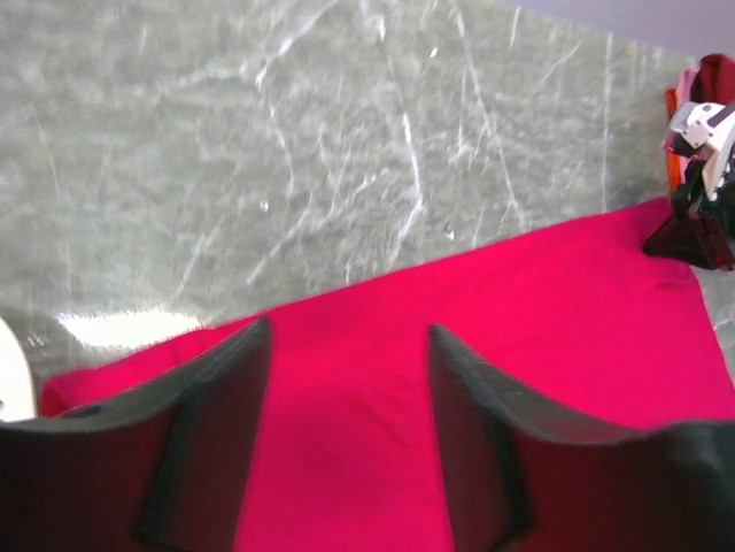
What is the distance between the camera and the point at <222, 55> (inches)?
15.1 inches
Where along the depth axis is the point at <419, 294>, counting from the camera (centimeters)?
40.4 centimeters
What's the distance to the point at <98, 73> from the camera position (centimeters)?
34.4 centimeters
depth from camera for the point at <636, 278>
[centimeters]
50.6 centimeters
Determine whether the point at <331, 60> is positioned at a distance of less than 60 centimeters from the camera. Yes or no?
yes
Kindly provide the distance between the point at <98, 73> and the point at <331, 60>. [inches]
7.7 inches
